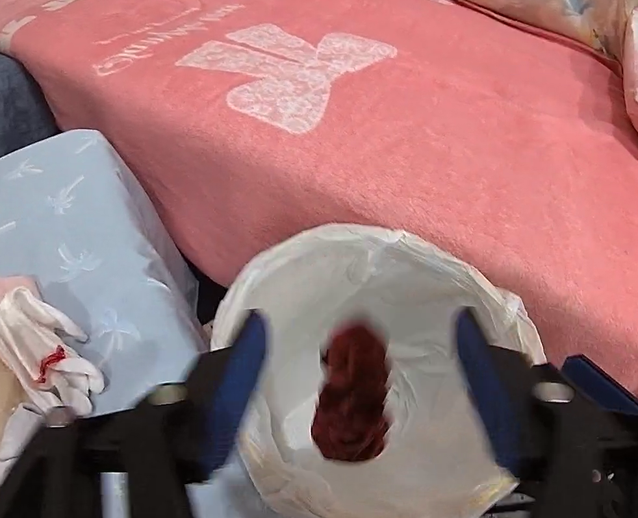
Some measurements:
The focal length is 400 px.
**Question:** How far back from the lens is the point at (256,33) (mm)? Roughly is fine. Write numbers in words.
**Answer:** Four hundred ninety-eight millimetres.

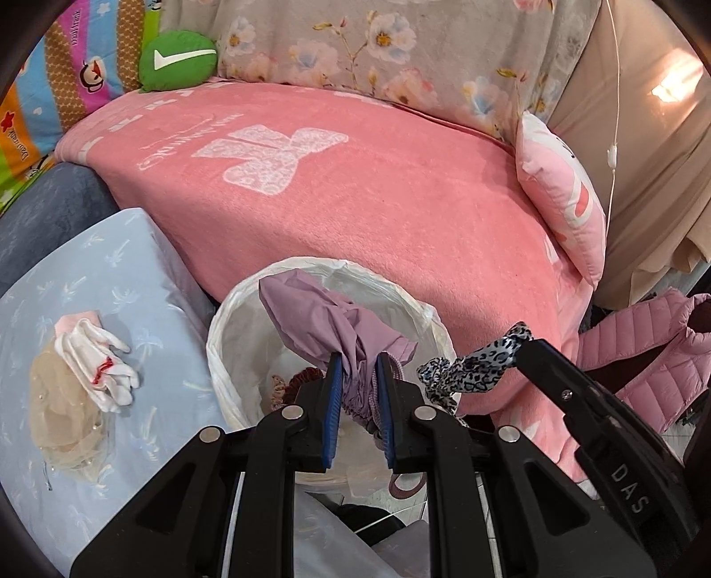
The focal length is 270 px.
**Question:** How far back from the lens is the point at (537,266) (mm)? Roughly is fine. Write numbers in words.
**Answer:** Three hundred eighty-seven millimetres.

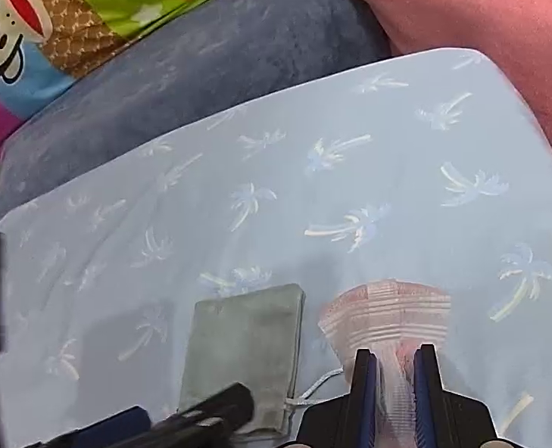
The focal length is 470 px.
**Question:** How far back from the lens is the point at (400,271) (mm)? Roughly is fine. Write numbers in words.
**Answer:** Two hundred sixty-four millimetres.

